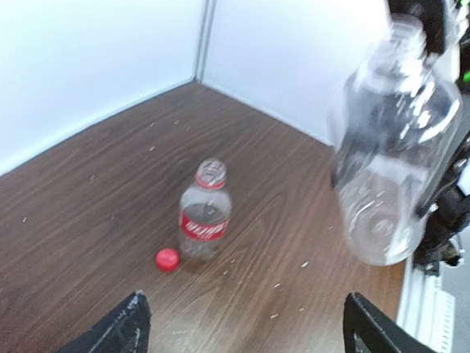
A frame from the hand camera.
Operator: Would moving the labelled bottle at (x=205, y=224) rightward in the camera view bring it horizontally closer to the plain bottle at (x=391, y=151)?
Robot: Yes
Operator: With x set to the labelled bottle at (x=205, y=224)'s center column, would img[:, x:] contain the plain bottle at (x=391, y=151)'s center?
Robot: Yes
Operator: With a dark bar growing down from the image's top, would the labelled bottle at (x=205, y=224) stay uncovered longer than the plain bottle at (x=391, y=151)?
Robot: Yes
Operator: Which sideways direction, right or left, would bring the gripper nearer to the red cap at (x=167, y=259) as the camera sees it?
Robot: Left
